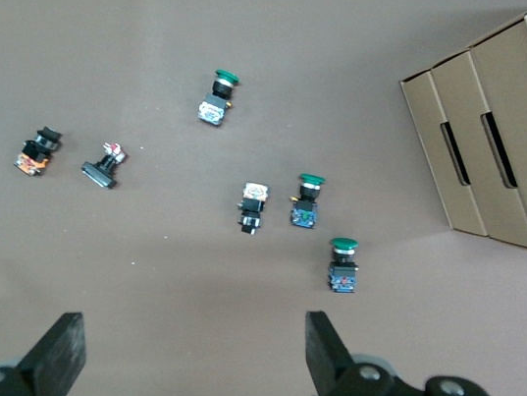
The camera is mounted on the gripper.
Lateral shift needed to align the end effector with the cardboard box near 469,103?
300mm right

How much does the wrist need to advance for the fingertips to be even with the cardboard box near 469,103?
about 282mm

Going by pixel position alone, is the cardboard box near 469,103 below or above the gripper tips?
above

